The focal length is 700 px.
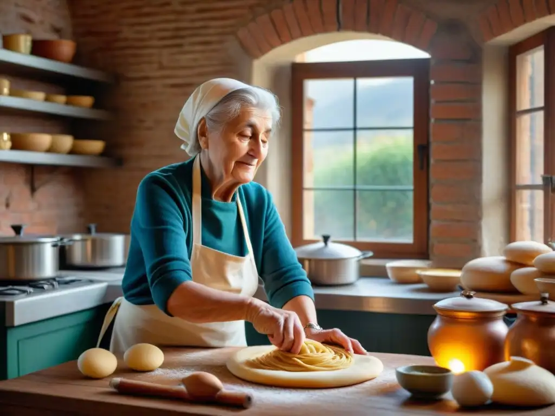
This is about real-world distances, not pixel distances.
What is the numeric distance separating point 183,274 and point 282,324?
0.98 ft

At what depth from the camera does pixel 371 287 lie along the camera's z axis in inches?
123

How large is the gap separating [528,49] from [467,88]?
1.03 ft

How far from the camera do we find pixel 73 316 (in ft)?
9.52

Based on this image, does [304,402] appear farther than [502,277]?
No

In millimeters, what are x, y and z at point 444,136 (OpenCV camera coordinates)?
(791, -340, 3322)

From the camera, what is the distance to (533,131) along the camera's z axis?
317 cm

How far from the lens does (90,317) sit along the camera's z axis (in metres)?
3.01

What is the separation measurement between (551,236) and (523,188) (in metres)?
0.33

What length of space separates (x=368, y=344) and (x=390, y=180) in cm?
109

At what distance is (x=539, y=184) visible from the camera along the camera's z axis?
3.10 metres

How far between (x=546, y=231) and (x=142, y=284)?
1.80m

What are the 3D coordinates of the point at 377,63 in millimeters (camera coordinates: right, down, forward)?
(524, -760, 3682)

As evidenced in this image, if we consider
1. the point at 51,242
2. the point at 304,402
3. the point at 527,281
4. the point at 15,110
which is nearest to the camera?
the point at 304,402

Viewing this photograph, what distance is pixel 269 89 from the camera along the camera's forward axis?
148 inches

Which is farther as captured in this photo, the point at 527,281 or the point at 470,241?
the point at 470,241

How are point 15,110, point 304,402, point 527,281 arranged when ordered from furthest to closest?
point 15,110
point 527,281
point 304,402

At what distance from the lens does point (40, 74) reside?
145 inches

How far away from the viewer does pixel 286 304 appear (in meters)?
2.14

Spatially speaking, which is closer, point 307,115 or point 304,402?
point 304,402

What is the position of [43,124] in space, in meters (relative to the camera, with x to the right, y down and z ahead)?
(-1.26, -0.45, 3.80)

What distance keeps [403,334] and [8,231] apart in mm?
2025

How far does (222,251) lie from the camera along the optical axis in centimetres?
217
